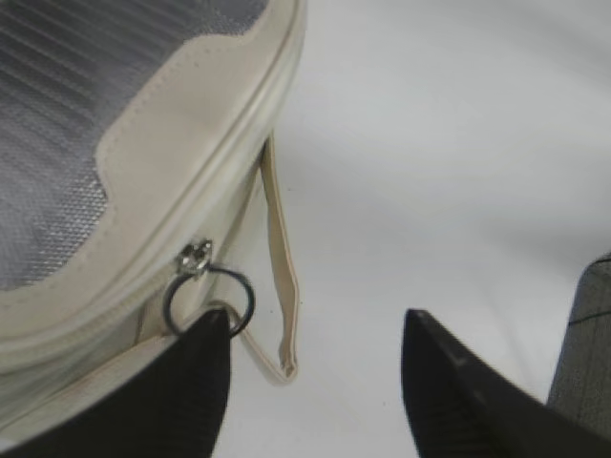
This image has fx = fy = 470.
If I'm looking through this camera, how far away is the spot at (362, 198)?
27 cm from the camera.

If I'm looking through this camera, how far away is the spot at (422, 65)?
34 cm from the camera.

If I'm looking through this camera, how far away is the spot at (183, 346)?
10 cm from the camera.

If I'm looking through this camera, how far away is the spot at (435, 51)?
35 cm from the camera.

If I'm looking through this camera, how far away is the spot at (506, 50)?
36 cm from the camera.

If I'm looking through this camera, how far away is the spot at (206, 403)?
10 cm from the camera.

